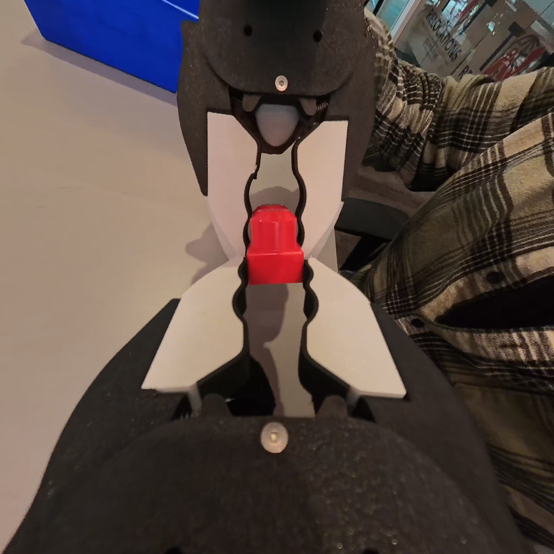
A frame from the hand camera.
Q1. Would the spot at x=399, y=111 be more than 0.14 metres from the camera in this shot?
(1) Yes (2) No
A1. (1) Yes

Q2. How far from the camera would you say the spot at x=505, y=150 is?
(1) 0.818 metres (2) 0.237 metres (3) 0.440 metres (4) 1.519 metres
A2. (2) 0.237 metres

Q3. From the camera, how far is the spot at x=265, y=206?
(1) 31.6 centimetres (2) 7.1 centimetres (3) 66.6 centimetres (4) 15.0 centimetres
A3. (4) 15.0 centimetres

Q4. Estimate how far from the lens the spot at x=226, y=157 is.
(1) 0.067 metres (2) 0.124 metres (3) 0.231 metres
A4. (2) 0.124 metres

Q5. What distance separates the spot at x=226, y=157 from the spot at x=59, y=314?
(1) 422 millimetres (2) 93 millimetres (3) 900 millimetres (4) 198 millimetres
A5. (4) 198 millimetres

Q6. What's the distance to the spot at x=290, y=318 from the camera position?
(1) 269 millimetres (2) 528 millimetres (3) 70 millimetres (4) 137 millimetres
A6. (1) 269 millimetres

